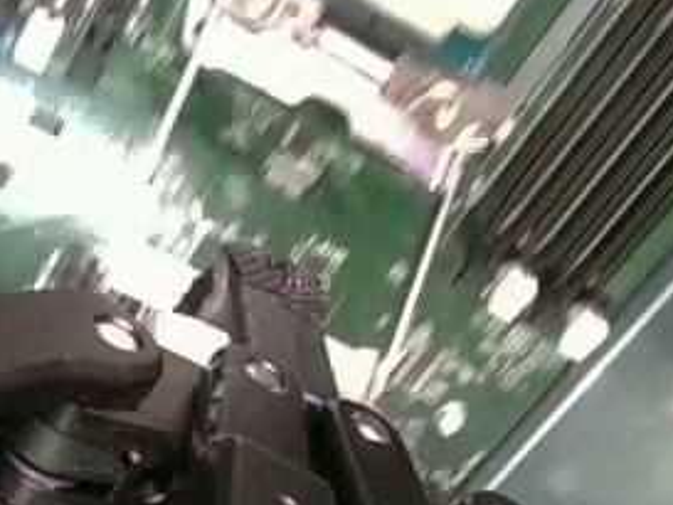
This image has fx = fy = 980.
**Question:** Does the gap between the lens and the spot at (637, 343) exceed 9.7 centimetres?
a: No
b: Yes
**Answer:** b

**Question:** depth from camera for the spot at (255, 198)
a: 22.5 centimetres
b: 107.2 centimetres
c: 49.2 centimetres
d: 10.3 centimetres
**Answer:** a

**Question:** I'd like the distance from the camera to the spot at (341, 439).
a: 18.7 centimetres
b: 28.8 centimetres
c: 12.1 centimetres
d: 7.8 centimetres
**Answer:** c

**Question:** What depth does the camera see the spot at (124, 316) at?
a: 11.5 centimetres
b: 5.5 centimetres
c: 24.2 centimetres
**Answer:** a

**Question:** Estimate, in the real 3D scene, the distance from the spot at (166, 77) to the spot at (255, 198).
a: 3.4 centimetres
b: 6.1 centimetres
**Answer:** a

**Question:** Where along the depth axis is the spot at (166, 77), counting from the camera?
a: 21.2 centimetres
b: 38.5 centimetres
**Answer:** a

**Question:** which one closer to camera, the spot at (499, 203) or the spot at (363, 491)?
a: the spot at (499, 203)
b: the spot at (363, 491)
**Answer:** b

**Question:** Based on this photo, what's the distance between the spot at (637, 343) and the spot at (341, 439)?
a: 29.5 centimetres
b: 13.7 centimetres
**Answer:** b

